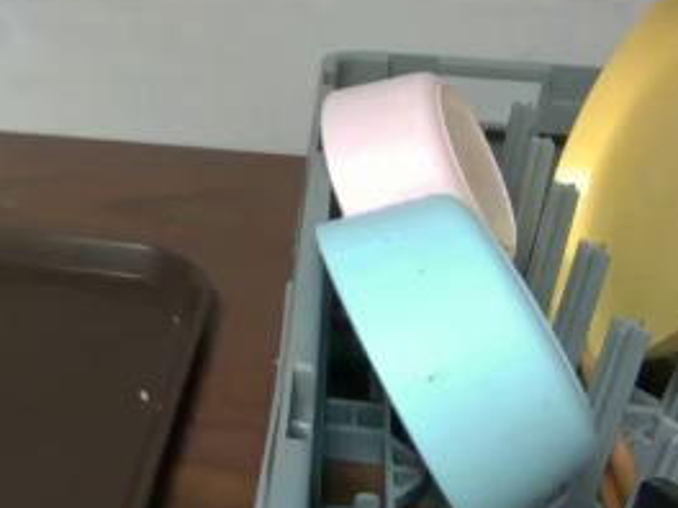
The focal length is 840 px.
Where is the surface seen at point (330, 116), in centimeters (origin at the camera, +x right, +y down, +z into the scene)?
(-0.5, -6.0, 37.1)

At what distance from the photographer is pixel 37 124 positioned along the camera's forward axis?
0.612m

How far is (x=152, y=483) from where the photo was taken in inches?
12.60

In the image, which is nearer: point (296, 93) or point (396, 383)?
point (396, 383)

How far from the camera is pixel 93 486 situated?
31.7 cm

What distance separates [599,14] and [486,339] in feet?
1.306

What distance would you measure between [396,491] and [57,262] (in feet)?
0.779

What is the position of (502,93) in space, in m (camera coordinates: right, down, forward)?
(0.096, -0.097, 0.529)

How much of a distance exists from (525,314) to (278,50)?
384 millimetres

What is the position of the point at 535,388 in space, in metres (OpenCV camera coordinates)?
(0.053, 0.037, 0.244)

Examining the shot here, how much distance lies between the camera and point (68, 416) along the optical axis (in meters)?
0.349

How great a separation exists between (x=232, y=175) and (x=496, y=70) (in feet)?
0.618

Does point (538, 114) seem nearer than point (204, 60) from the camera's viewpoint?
Yes

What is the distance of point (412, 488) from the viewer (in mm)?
325

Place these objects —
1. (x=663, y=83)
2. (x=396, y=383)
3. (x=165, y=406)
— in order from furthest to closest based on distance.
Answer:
(x=663, y=83), (x=165, y=406), (x=396, y=383)

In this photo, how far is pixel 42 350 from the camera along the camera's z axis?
15.25 inches

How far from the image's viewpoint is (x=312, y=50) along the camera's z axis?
585 millimetres

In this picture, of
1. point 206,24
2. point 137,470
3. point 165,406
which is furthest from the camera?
point 206,24

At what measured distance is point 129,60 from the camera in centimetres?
58.7

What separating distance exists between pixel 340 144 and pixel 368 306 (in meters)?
0.132

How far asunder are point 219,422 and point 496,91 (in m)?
0.281

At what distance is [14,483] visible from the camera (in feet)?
1.025

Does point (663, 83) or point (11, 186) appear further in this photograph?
point (11, 186)
